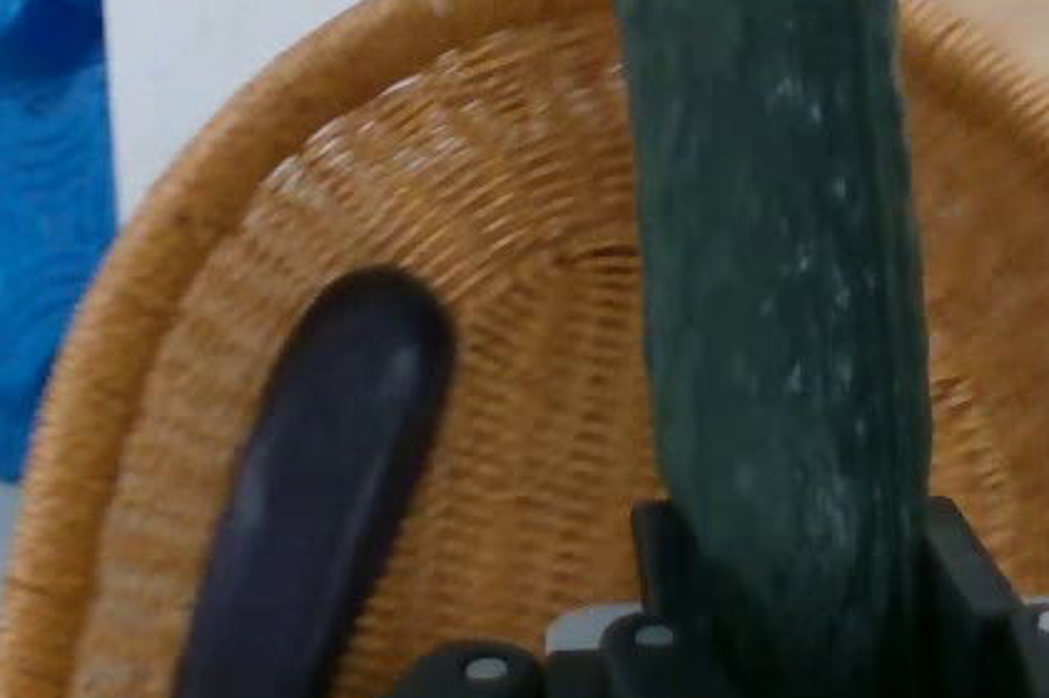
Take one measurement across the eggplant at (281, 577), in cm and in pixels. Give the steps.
Physical span ≈ 3.8 cm
Opposite edges: (211, 550), (362, 609)
Span in pixels = sqrt((362 - 211)^2 + (609 - 550)^2) = 162 px
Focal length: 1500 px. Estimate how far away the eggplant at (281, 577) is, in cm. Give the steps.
Distance from the camera = focal length * physical span / span in pixels = 1500 * 3.8 / 162 = 35.2 cm
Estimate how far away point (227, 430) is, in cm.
36.5
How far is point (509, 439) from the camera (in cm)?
37.0
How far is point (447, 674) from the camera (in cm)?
14.3
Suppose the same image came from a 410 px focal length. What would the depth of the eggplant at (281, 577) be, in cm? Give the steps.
Distance from the camera = focal length * physical span / span in pixels = 410 * 3.8 / 162 = 9.6 cm
